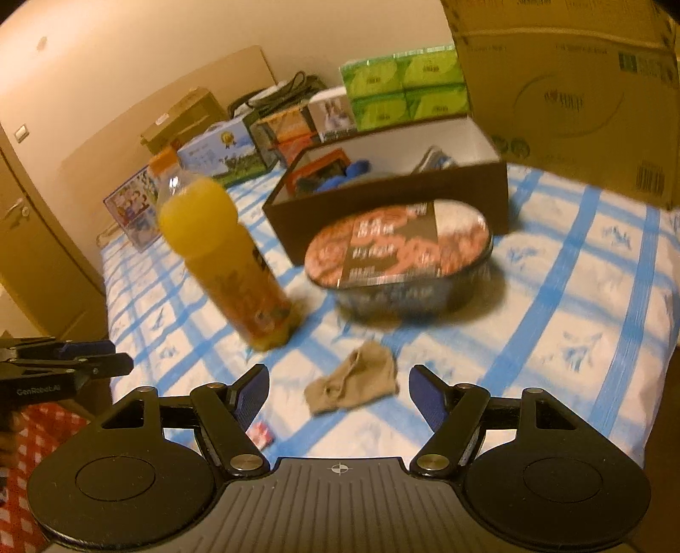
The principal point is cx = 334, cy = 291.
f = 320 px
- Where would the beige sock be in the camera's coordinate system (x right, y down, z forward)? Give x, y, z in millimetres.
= (27, 81, 309)
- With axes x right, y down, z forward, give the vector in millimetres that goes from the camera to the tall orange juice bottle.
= (-142, -69, 297)
